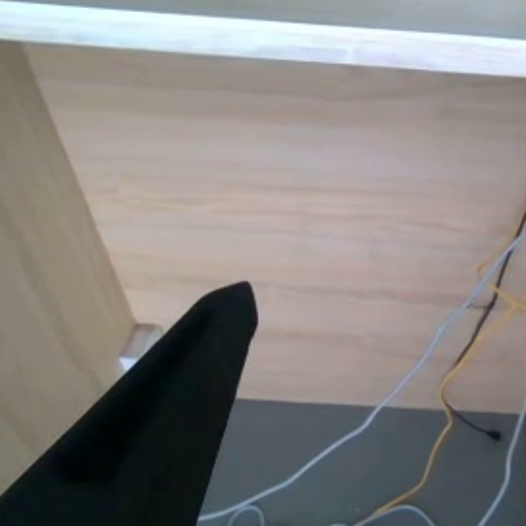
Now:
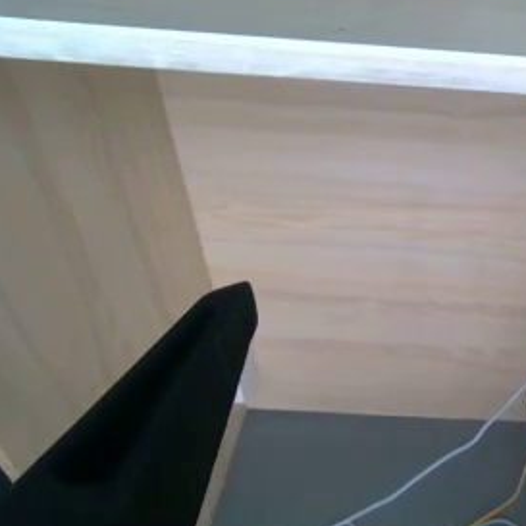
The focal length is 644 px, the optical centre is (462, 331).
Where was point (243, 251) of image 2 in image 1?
[139, 235]
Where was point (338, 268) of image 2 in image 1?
[234, 253]
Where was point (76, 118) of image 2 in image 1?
out of view
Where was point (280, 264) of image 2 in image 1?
[176, 249]
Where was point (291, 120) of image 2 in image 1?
[164, 103]
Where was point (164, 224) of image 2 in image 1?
[43, 205]
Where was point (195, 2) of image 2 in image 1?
out of view
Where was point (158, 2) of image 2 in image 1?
out of view
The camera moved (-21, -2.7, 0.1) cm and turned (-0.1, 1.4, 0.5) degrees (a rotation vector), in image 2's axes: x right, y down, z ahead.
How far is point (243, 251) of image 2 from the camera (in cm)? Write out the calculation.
In image 1: (139, 235)
Lens distortion: small
Without the rotation = (139, 235) rotated by (0.1, -1.4, -0.5) degrees = (118, 236)
Disparity in x = 118 - 243 = -125 px
Pixels from centre = 118 - 462 = -344 px
Depth = (focal length · move right - pixels from centre · move ahead) / disparity = (644 · (-21) - (-344) · 0.1) / (-125) = (-13524 - (-34.4)) / (-125) = -13489.6 / (-125) = 107.9 cm
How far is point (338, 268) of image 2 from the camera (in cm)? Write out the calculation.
In image 1: (234, 253)
Lens distortion: small
Without the rotation = (234, 253) rotated by (0.1, -1.4, -0.5) degrees = (215, 253)
Disparity in x = 215 - 338 = -123 px
Pixels from centre = 215 - 462 = -247 px
Depth = (focal length · move right - pixels from centre · move ahead) / disparity = (644 · (-21) - (-247) · 0.1) / (-123) = (-13524 - (-24.7)) / (-123) = -13499.3 / (-123) = 109.8 cm
